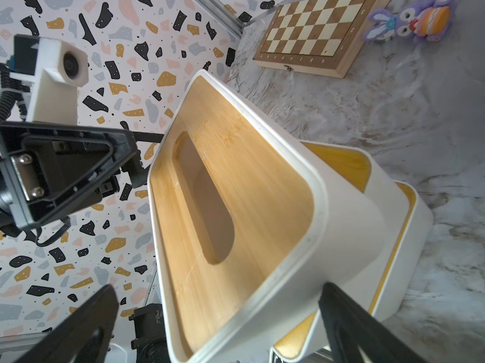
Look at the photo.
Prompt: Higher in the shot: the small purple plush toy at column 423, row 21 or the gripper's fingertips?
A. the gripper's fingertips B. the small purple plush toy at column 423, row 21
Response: B. the small purple plush toy at column 423, row 21

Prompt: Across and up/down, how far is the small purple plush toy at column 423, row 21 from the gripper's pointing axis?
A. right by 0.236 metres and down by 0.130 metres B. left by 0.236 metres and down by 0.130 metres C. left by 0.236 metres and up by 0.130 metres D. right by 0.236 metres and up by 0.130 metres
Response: D. right by 0.236 metres and up by 0.130 metres

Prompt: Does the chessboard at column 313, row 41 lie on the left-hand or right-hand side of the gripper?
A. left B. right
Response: B. right

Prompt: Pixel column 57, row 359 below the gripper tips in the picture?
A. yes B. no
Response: A. yes

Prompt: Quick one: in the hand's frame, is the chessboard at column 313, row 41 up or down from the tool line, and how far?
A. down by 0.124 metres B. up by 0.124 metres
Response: B. up by 0.124 metres

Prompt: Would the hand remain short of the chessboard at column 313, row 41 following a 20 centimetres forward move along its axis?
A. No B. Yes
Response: B. Yes

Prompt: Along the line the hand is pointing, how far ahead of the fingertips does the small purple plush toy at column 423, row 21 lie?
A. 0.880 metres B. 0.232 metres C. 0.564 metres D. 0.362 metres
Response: B. 0.232 metres

